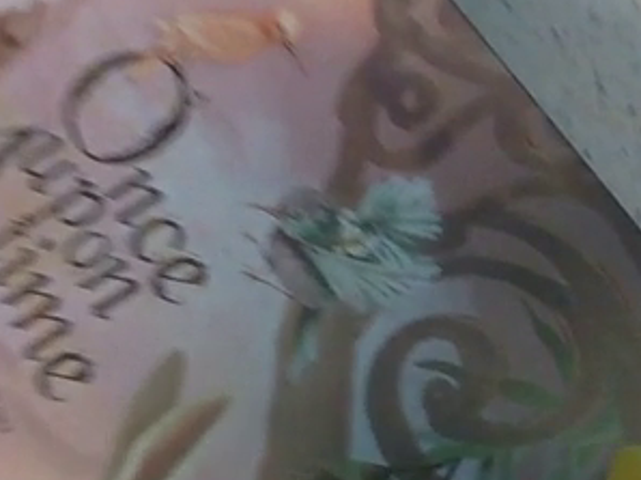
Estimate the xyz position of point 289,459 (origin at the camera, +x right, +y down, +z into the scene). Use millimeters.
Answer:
(-6, 38, 152)

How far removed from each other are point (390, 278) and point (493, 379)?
0.025m

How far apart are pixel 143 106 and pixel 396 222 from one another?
59mm

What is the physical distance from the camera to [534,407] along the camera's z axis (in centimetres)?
15.0

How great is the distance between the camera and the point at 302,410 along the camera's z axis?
15.4 cm

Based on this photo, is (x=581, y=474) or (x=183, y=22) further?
(x=183, y=22)

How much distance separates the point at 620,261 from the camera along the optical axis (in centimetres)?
15.5

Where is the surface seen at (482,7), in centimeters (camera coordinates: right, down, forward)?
(5.2, -7.4, 26.7)

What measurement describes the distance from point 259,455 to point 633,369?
67 millimetres

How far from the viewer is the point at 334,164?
0.166 meters

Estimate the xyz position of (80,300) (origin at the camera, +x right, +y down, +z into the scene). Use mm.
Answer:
(-47, 12, 164)

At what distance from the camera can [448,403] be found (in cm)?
15.1

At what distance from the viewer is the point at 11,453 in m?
0.157

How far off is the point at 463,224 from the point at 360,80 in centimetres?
3.6

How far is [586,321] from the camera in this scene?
153mm

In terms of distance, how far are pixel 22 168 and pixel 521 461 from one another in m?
0.113

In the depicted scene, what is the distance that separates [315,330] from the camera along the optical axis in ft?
0.517

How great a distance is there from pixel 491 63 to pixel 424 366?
62 millimetres

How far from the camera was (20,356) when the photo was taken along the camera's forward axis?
0.162 meters
